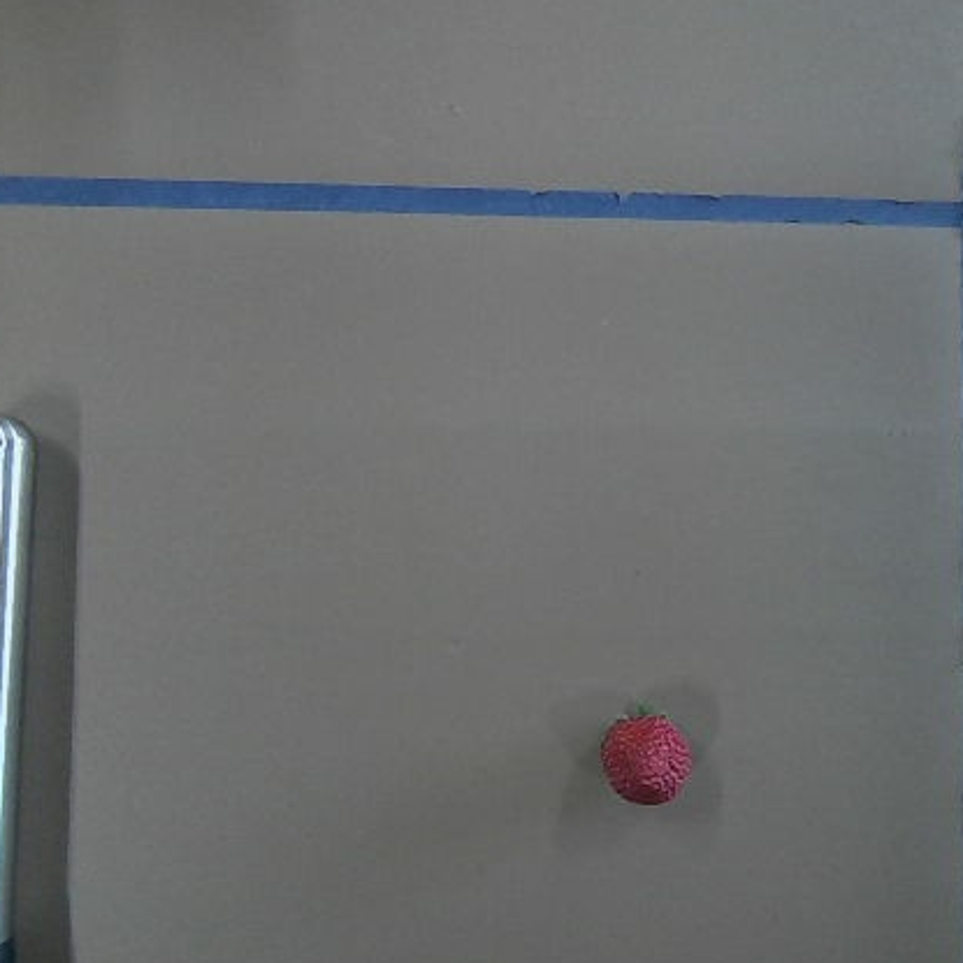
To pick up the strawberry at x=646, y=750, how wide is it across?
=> About 3.0 centimeters, judging by the image.
